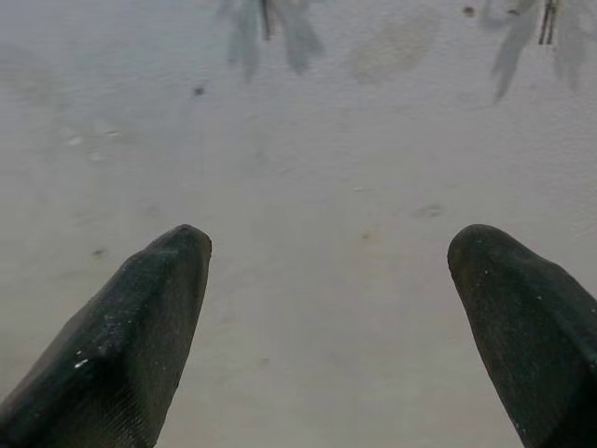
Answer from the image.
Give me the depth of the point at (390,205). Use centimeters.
39.9 cm.
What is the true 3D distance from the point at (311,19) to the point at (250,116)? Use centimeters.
Looks like 10.0 cm.
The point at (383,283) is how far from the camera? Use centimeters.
About 45.2 cm from the camera.
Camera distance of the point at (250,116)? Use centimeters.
Estimated at 36.1 cm.
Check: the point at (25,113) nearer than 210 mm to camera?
Nope.
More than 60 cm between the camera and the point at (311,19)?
Nope.
